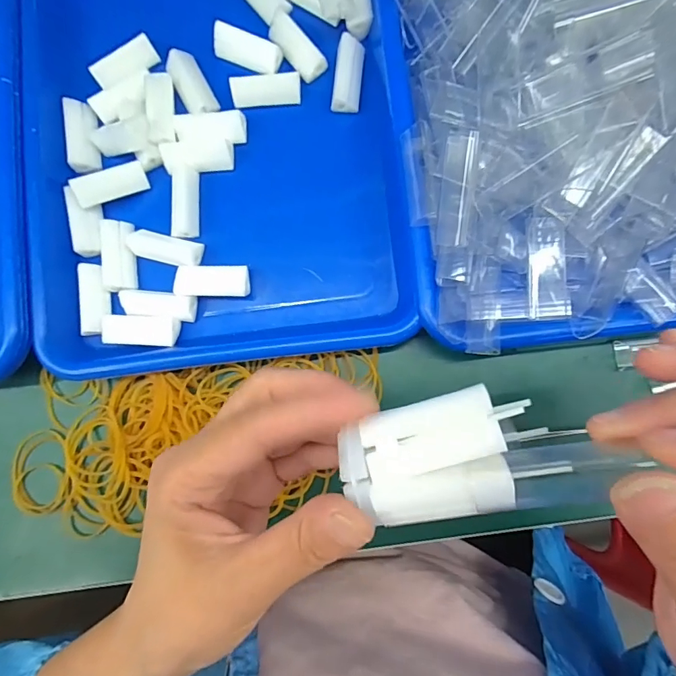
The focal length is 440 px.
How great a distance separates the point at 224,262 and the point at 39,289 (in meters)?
0.115

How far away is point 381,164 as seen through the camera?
29.8cm

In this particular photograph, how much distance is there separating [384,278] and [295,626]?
211 millimetres

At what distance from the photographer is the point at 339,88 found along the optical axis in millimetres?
289

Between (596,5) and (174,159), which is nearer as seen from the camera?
(596,5)

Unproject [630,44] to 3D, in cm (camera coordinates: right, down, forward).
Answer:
(13.9, -13.9, 21.0)

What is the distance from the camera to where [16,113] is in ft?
0.944

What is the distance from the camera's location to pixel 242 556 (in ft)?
0.503

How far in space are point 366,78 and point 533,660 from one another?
36.1 cm

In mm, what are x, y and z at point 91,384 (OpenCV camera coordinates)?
(-164, 31, 294)

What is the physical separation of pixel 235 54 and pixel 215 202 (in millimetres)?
103

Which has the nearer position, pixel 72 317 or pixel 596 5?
pixel 596 5

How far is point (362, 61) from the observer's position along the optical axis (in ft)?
0.982

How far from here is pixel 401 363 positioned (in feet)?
0.933

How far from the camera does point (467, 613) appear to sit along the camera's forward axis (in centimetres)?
25.9

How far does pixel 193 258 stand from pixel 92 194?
81 mm

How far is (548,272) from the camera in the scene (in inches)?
9.50

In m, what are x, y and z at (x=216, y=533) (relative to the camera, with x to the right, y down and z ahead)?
(-0.044, 0.072, 0.162)

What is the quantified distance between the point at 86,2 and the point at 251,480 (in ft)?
1.222

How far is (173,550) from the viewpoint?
15.8cm

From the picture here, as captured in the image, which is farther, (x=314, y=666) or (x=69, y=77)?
(x=69, y=77)
